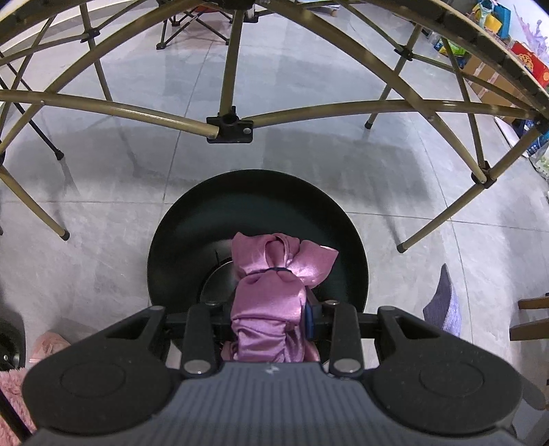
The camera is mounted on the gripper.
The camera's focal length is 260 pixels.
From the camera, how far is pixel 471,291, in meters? 0.568 m
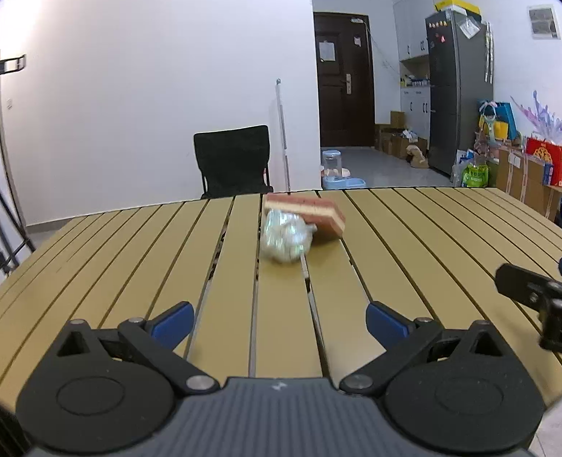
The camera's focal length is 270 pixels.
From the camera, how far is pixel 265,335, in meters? 0.233 m
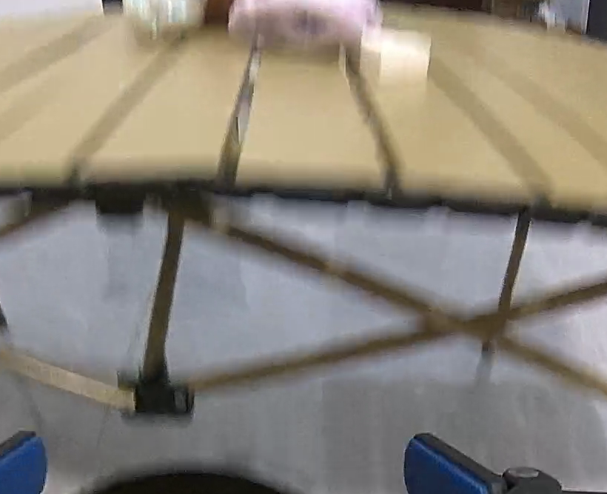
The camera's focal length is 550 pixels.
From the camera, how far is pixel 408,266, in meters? 1.050 m
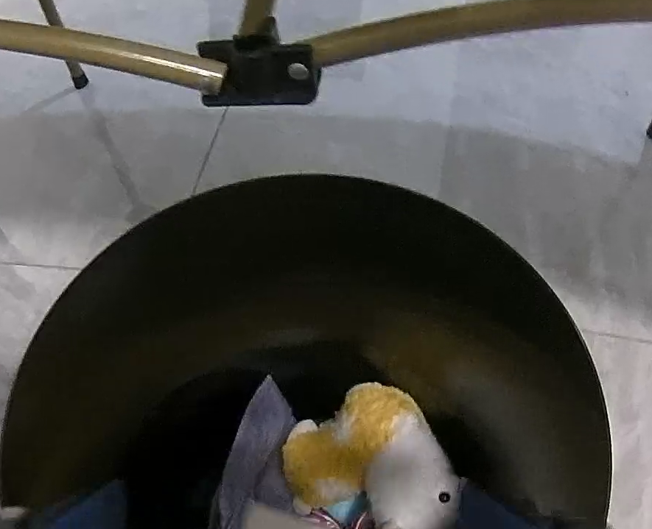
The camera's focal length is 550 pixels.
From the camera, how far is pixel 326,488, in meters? 0.336 m
